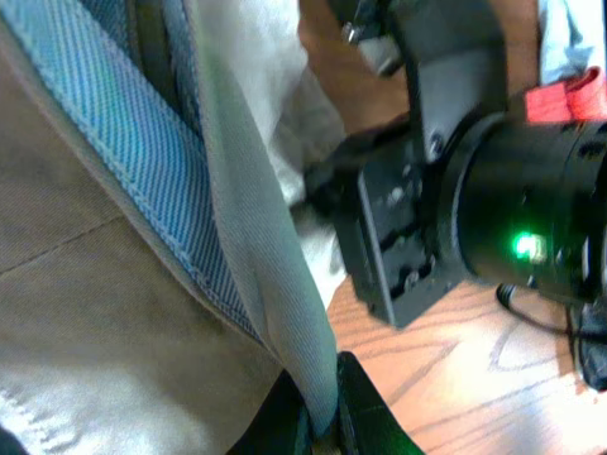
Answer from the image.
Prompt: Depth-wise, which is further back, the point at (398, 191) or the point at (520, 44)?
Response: The point at (520, 44).

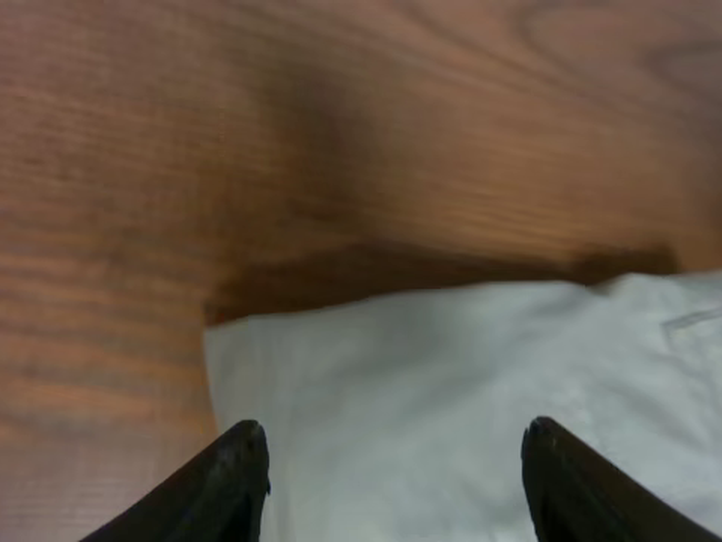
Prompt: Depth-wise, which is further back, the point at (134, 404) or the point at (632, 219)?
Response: The point at (632, 219).

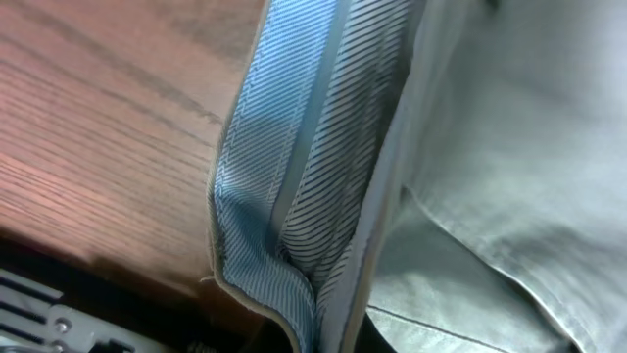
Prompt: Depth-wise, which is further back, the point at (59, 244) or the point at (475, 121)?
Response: The point at (59, 244).

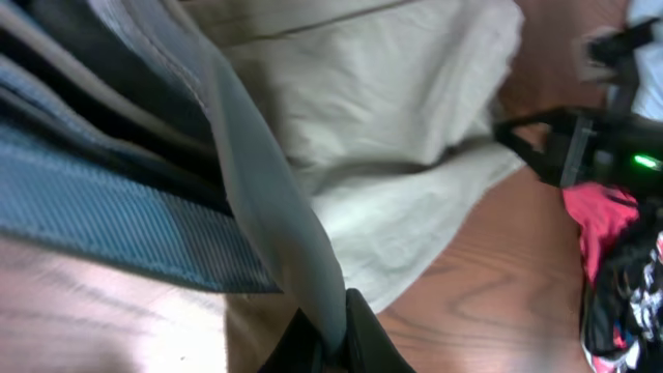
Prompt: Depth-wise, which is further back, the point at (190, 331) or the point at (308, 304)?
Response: The point at (190, 331).

